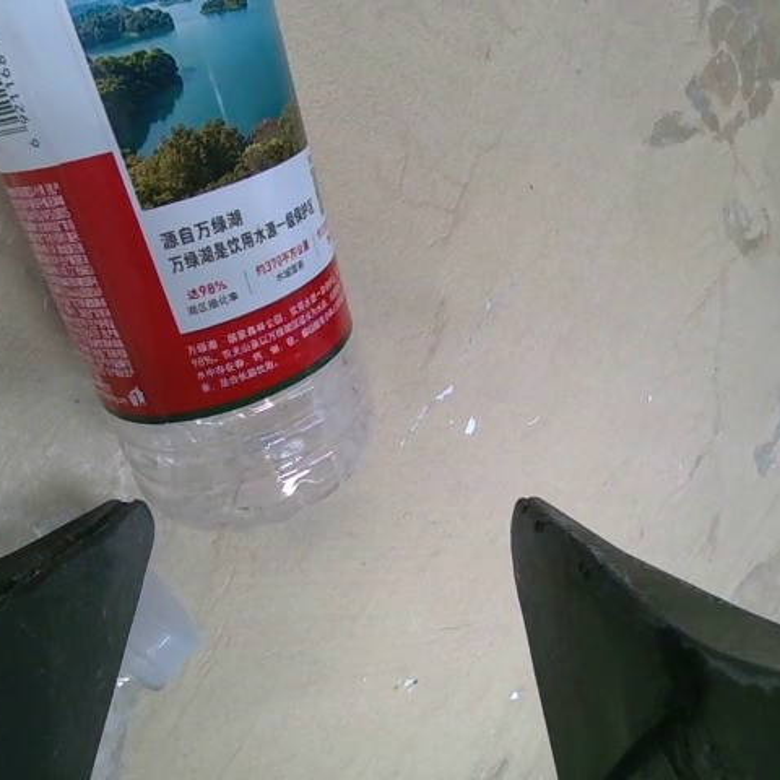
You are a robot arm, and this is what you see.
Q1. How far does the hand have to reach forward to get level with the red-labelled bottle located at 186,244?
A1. About 0.024 m

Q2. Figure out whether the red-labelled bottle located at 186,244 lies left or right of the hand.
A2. Left

